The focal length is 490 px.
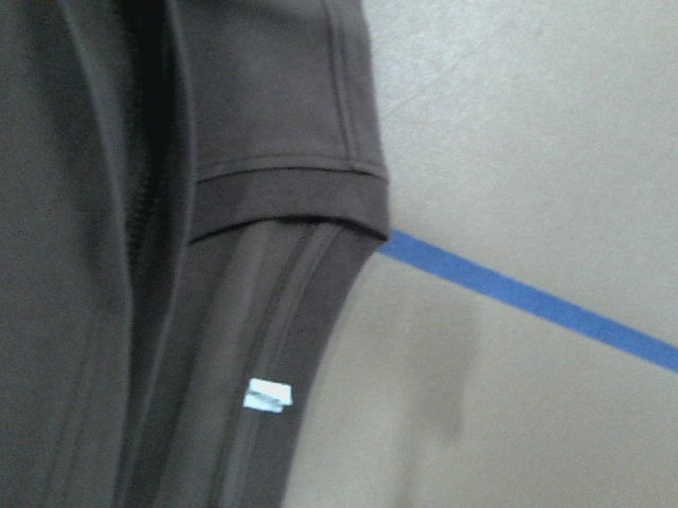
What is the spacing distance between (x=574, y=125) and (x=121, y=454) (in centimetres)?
20.2

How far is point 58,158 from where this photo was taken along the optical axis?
0.145 m

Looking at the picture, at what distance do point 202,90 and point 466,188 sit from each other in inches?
3.89

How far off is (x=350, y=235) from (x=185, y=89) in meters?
0.070

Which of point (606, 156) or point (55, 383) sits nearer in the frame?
point (55, 383)

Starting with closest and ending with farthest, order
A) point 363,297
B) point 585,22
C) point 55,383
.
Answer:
point 55,383, point 363,297, point 585,22

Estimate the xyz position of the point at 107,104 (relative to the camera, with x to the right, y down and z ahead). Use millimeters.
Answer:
(-71, -45, 149)

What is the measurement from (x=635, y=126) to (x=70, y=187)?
0.216 m

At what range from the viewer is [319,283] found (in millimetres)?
165

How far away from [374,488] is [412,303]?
66mm

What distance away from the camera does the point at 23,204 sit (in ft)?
0.467

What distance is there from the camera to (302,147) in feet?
0.538

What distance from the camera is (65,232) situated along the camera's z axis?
14.5cm

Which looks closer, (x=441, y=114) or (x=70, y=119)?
(x=70, y=119)

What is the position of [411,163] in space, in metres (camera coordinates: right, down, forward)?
(0.026, -0.032, 0.177)

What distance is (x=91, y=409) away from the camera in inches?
5.66

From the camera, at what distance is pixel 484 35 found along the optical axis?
0.187 m

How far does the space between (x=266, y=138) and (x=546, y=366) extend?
13.7cm

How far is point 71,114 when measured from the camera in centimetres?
14.6

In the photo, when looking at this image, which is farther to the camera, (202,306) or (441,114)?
(441,114)

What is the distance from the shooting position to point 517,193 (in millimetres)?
189

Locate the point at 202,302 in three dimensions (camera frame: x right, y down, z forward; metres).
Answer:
(-0.043, 0.016, 0.153)

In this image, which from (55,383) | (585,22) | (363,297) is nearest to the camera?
(55,383)
